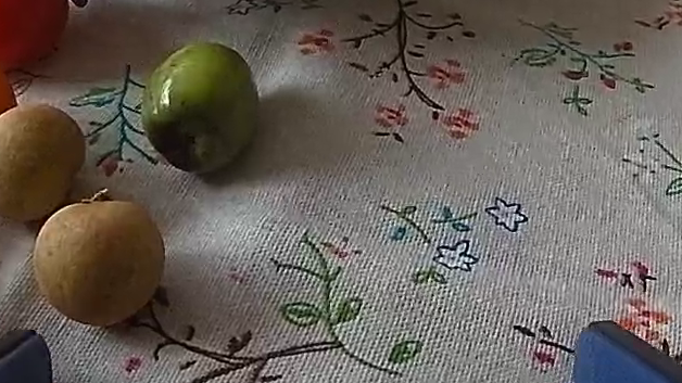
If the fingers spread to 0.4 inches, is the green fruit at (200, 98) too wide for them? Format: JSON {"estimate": true}
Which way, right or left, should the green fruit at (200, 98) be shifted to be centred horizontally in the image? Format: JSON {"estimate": "right"}
